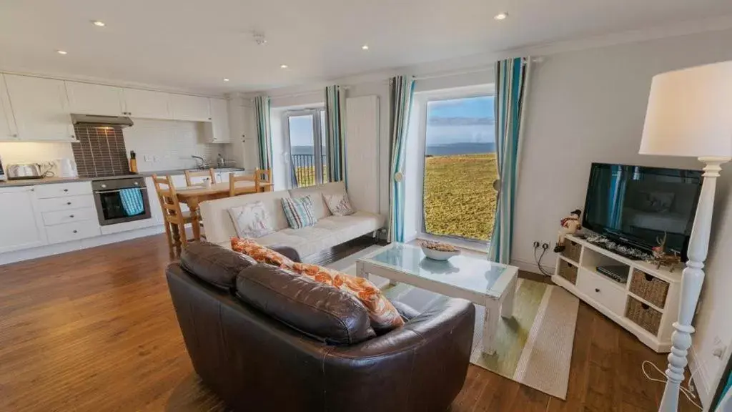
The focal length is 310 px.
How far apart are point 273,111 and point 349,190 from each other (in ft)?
7.40

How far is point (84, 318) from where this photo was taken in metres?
2.45

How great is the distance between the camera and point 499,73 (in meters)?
3.12

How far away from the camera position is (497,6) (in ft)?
6.87

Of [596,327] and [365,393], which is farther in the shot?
[596,327]

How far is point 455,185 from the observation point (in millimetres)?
4301

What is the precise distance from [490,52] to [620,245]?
218 cm

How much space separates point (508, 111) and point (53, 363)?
13.6ft

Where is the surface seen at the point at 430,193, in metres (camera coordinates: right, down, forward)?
(0.94, -0.18, 4.47)

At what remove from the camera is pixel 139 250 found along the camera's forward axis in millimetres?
4047

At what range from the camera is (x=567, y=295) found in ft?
9.18

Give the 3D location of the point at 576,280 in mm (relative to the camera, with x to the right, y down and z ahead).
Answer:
(1892, 665, 2750)

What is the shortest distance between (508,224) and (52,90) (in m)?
5.86

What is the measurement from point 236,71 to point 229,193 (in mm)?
1565

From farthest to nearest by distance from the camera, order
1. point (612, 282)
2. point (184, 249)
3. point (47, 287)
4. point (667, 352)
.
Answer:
point (47, 287) > point (612, 282) > point (667, 352) > point (184, 249)

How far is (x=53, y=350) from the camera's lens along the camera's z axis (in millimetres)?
2070

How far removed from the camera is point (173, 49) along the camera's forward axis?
2984mm

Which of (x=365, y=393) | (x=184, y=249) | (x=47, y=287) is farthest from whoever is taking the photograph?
(x=47, y=287)

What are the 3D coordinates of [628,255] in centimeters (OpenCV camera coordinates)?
(196, 37, 228)

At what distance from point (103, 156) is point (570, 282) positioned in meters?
6.31

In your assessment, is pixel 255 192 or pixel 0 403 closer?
pixel 0 403

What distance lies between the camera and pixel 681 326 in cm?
137

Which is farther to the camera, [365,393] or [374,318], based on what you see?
[374,318]
